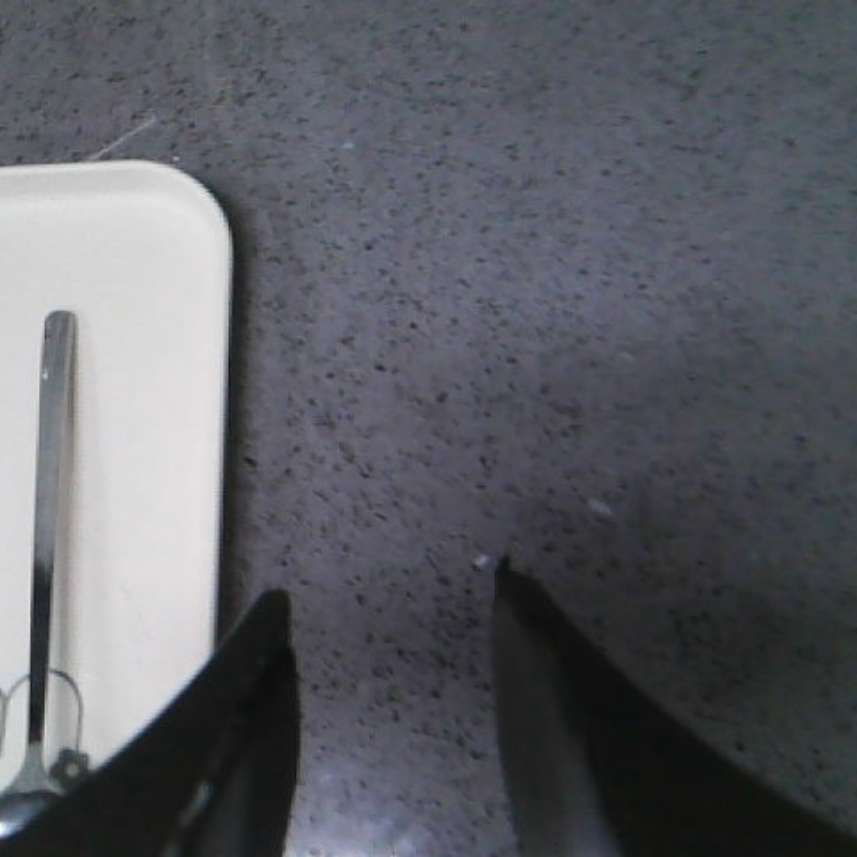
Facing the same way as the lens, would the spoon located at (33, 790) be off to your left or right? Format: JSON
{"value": "left"}
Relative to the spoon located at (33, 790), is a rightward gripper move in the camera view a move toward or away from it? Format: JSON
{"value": "away from"}
